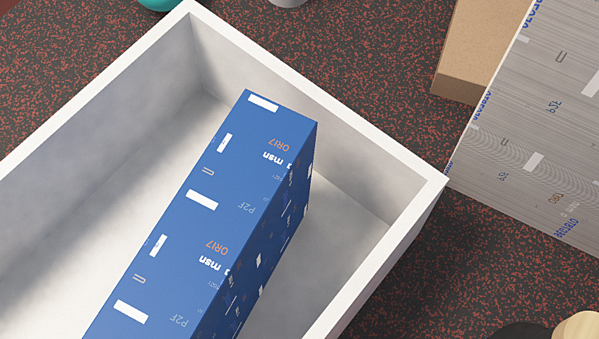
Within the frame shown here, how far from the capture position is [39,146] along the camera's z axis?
1.629 feet

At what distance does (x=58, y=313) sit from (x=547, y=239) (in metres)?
0.429

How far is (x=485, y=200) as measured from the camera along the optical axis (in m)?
0.611

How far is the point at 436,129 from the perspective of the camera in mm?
651

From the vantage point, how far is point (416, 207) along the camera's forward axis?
0.485m

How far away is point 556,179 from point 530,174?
21 millimetres

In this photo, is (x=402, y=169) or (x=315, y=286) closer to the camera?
(x=402, y=169)

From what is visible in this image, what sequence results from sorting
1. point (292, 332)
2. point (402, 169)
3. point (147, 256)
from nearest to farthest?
point (147, 256), point (402, 169), point (292, 332)

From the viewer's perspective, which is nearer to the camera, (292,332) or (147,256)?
(147,256)

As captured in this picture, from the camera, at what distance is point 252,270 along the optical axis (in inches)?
19.02

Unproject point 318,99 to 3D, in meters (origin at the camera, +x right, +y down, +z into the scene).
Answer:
(0.015, -0.054, 0.521)

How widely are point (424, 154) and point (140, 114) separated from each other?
10.41 inches

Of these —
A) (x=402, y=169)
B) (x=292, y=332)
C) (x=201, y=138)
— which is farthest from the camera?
(x=201, y=138)

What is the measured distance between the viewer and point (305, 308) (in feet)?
1.866

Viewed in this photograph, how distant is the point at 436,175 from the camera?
496 millimetres

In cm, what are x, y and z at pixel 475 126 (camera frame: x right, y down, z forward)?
(13.6, -3.4, 52.5)

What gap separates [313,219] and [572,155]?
0.224 meters

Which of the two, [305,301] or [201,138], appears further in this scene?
[201,138]

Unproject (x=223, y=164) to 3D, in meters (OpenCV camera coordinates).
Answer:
(-0.050, -0.003, 0.444)

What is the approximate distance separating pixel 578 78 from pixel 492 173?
0.153 metres

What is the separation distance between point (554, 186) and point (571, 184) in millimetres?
16

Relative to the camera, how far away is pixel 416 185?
51.2cm

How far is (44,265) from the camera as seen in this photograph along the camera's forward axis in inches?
22.73
